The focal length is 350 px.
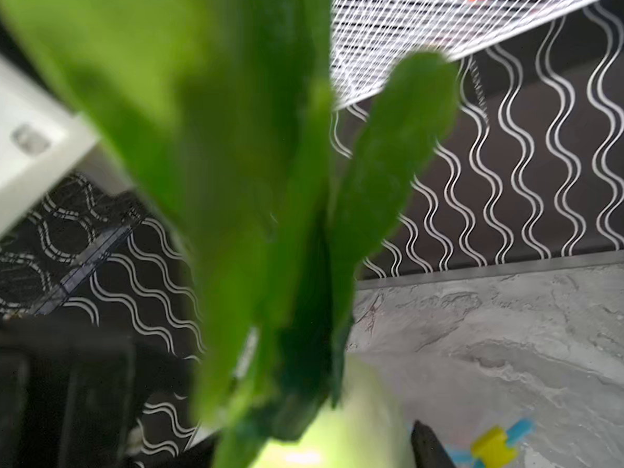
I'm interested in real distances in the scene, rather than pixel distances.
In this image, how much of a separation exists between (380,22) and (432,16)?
0.034 metres

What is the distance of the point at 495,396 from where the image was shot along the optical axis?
35.2 cm

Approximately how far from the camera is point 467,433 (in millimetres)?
342

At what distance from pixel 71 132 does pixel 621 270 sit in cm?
50.4

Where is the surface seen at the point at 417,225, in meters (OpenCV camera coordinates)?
(0.159, -0.012, 0.514)

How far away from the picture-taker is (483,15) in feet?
0.705

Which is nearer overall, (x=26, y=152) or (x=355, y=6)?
(x=26, y=152)

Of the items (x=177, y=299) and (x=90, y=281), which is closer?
(x=90, y=281)

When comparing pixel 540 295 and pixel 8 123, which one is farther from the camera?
pixel 540 295

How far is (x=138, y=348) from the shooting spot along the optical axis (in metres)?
0.094

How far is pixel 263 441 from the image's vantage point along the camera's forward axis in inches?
2.59

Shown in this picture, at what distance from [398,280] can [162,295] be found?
401 millimetres

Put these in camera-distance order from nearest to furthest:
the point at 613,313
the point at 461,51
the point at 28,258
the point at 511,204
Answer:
the point at 461,51 < the point at 613,313 < the point at 511,204 < the point at 28,258

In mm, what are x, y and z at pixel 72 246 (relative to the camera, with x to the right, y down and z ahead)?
(-334, 18, 517)

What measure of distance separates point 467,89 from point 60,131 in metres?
0.397

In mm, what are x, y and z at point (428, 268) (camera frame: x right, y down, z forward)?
(190, 52, 553)

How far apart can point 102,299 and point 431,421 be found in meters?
0.482

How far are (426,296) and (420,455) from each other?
44.8 cm

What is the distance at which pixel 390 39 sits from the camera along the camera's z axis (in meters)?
0.243

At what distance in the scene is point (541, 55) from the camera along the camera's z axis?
1.105 ft

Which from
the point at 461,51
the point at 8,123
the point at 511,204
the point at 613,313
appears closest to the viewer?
the point at 8,123

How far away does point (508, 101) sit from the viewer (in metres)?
0.372

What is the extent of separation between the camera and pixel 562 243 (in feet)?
1.447
